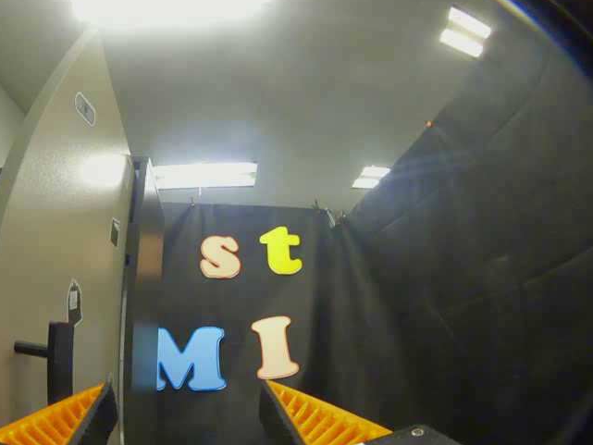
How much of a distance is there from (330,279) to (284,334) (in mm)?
333

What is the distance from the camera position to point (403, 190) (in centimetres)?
108.7

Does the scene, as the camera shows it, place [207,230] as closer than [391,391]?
No

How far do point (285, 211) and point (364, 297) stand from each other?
69.8 cm

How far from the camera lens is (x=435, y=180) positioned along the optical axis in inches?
36.52

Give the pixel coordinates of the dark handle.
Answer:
(52,352)

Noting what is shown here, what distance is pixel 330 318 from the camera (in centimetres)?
106.9

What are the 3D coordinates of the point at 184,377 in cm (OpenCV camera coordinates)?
(-33.7, 59.3, 80.6)

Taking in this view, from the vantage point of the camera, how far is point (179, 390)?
0.769 meters

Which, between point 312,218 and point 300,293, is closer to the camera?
point 300,293

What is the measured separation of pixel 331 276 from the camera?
48.82 inches

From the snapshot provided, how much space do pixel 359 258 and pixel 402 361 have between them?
1.702 ft

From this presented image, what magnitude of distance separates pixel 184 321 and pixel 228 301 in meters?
0.195

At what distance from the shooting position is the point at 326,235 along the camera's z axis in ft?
4.849

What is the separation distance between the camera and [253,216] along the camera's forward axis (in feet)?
4.770

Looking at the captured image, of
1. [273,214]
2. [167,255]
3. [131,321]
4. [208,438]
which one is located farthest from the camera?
[273,214]

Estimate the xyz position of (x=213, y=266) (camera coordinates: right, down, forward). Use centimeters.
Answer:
(-33.9, 20.8, 116.4)

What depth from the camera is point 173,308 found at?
97.8 cm
